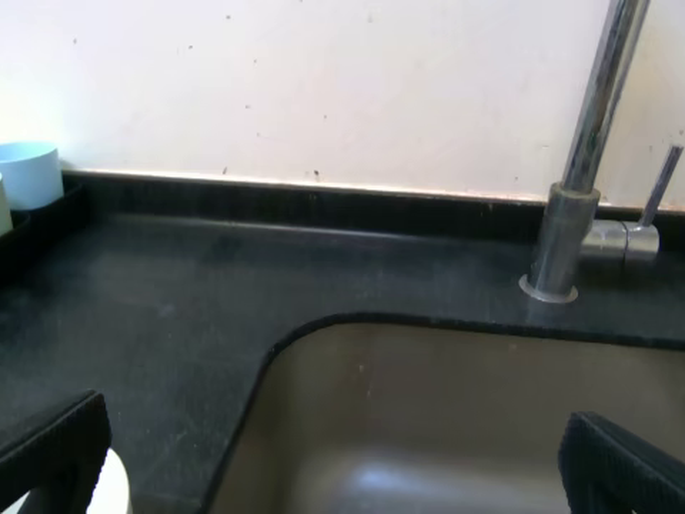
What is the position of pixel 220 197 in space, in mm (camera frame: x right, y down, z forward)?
(-133, -65, 510)

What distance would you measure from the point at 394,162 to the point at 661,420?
0.31m

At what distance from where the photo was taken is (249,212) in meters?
0.51

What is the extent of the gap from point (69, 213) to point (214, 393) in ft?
1.03

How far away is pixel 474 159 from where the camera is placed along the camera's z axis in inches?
18.51

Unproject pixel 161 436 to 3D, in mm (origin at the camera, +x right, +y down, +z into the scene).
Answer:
(-107, 106, 272)

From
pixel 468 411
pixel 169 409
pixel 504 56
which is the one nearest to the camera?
pixel 169 409

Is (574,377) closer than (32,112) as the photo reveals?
Yes

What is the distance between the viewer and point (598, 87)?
12.97 inches

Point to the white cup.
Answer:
(103, 484)

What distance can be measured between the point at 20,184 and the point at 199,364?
0.948 ft

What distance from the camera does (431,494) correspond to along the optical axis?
264mm

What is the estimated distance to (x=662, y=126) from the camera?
43.7 cm

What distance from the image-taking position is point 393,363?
1.184ft

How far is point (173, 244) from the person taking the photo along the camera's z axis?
19.06 inches

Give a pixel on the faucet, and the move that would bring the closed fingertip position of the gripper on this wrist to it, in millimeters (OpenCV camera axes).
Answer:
[588, 157], offset (186, -110, 256)

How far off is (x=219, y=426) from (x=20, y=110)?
17.46 inches

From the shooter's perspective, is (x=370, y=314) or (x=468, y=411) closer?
(x=468, y=411)

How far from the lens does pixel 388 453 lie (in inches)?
11.53
